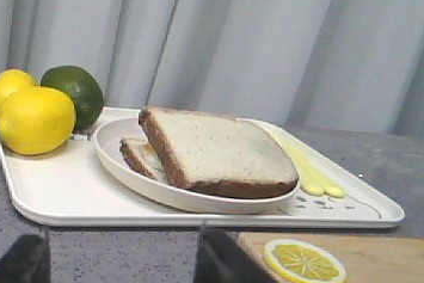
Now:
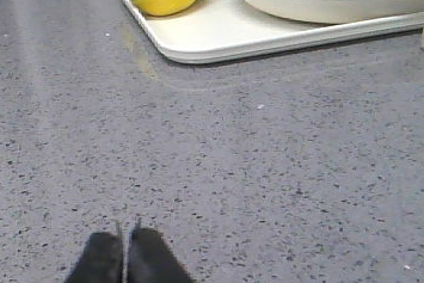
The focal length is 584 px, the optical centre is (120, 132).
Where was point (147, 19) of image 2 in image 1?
[9, 157]
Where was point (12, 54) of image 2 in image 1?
out of view
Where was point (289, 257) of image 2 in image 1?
out of view
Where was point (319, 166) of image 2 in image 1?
out of view
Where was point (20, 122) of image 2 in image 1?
out of view
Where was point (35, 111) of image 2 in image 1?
out of view
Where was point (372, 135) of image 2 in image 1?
out of view
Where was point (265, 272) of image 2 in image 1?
out of view
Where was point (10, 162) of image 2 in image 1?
out of view
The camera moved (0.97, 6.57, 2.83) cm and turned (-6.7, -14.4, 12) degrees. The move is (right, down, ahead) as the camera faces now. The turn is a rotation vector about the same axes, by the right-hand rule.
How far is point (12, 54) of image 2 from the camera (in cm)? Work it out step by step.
In image 1: out of view, so can't triangulate
Estimated depth ≈ 48.8 cm
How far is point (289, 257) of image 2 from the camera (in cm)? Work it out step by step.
In image 1: out of view, so can't triangulate
Estimated depth ≈ 22.2 cm
